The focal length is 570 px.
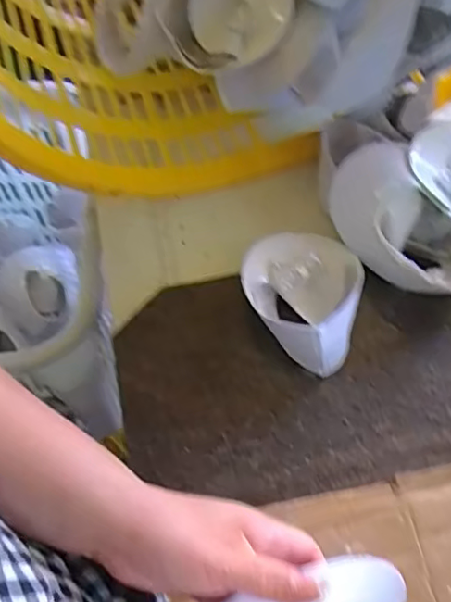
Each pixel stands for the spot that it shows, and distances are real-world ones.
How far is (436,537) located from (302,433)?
0.145m

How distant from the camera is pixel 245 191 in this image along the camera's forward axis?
2.298 feet

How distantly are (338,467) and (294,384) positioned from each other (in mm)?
88

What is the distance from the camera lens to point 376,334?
557 millimetres

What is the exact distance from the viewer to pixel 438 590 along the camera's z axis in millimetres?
400

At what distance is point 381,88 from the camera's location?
0.579 m

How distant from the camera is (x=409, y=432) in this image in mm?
491

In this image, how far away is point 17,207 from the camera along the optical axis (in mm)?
1109

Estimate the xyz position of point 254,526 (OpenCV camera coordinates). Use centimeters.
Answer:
(1.7, 12.7, 30.7)

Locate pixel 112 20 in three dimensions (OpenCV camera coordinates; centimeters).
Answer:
(-11.4, -29.2, 69.1)

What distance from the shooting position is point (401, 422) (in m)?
0.498

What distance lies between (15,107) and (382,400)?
452 mm

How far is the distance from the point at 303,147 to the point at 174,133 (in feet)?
0.487

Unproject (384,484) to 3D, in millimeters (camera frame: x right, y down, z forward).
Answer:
(136, 157, 457)

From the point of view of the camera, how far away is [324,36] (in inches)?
22.20

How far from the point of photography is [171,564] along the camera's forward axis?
0.953 feet

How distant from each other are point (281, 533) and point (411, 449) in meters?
0.209

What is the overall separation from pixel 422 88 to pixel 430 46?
65mm
